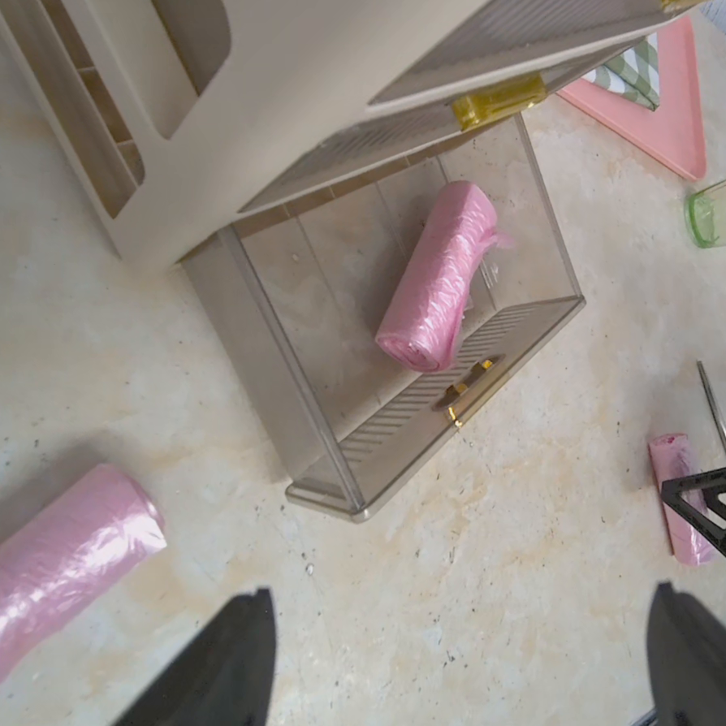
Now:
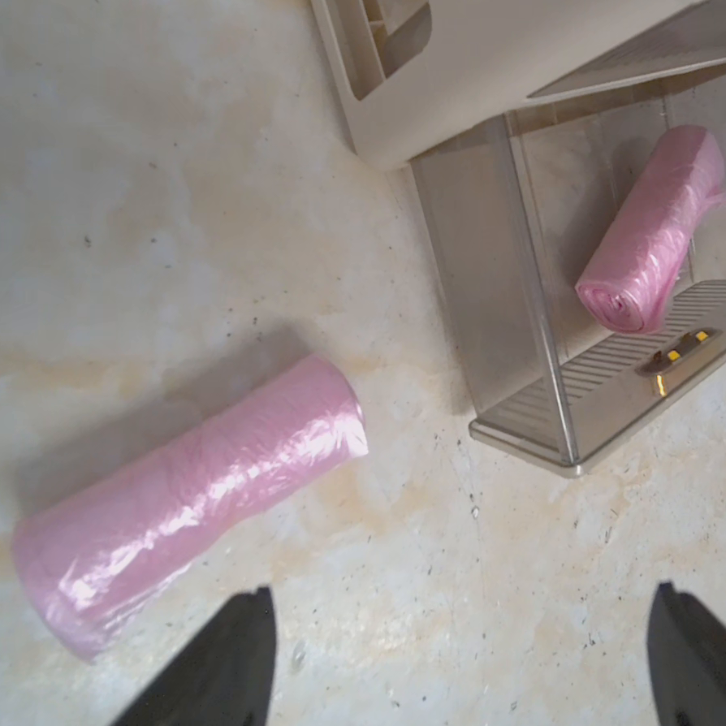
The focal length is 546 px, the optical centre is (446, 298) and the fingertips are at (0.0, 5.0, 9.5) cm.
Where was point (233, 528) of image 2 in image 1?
[31, 653]
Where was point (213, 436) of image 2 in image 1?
out of view
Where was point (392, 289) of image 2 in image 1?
[188, 380]
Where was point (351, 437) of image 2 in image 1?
[145, 535]
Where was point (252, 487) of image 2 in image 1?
[39, 610]
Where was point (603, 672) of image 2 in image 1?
[468, 683]
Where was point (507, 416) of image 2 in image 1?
[313, 476]
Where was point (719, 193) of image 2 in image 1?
[494, 234]
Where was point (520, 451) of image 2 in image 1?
[323, 507]
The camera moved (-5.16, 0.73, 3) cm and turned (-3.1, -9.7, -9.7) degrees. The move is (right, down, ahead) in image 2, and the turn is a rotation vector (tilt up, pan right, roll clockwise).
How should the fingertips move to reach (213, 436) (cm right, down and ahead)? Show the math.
Match in image 1: out of view, so can't triangulate
Estimated depth ≈ 16.6 cm
Right of the camera ≈ -7.1 cm
Down from the camera ≈ 3.9 cm
From the fingertips = (right, down, depth) − fingertips = (-7.1, 3.9, 16.6) − (0.0, 5.0, 9.5) = (-7.1, -1.1, 7.1) cm
Between the fingers? no
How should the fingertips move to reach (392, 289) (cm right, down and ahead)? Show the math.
Match in image 1: (188, 380)
Lens distortion: small
Without the rotation = (188, 380) rotated by (3.1, 9.7, 9.7) degrees = (287, 312)
Parallax in x = 287 − 392 = -105 px
Pixels from centre = 287 − 446 = -159 px
Depth = (focal length × move right − pixels from centre × move ahead) ÷ parallax = (546 × (-5.16) − (-159) × 3) ÷ (-105) = (-2817.36 − (-477)) ÷ (-105) = -2340.36 ÷ (-105) = 22.3 cm
Right of the camera = (x − centre x) × depth ÷ focal length = (392 − 446) × 22.3 ÷ 546 = -2.2 cm
Down from the camera = (y − centre y) × depth ÷ focal length = (289 − 298) × 22.3 ÷ 546 = -0.4 cm
From the fingertips = (right, down, depth) − fingertips = (-2.2, -0.4, 22.3) − (0.0, 5.0, 9.5) = (-2.2, -5.4, 12.8) cm
Between the fingers? no
